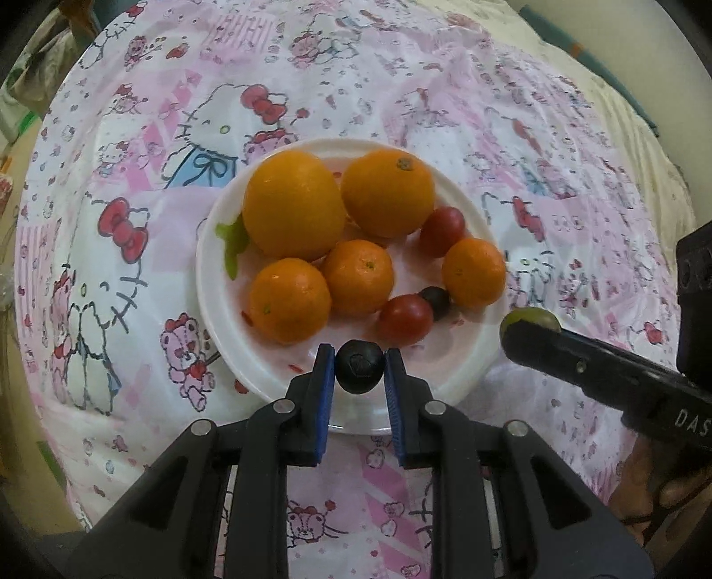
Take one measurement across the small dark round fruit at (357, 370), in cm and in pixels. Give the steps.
Physical size ~ 2.4 cm
Opposite edges: (353, 394), (364, 341)
Size in the image = sqrt((364 - 353)**2 + (394 - 341)**2) = 54 px
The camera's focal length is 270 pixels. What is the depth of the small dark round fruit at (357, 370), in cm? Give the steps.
Depth = focal length * physical size / size in the image = 270 * 2.4 / 54 = 12.0 cm
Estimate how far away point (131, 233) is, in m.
0.125
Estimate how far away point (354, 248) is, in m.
0.144
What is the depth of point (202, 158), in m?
0.160
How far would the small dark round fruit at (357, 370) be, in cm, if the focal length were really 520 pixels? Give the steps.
Depth = focal length * physical size / size in the image = 520 * 2.4 / 54 = 23.1 cm
